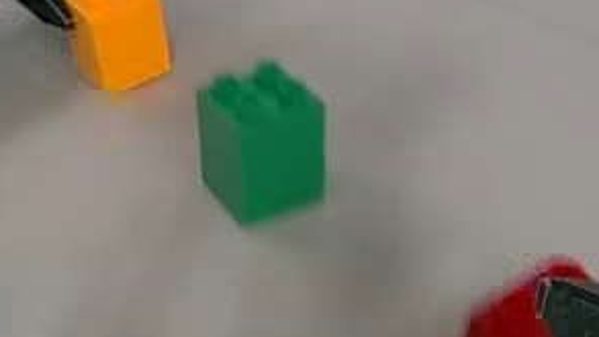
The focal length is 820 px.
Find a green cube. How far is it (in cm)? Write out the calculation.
Position in the image: (262, 119)
Edges: (261, 64), (261, 219)
Size in the image = 219 - 64 = 155 px
Real size: about 4.9 cm
Depth = focal length * real size / size in the image = 820 * 4.9 / 155 = 25.9 cm
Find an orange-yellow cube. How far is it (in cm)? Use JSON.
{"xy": [121, 39], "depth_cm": 32.8}
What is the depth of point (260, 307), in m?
0.23
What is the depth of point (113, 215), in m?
0.27
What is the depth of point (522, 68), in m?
0.34
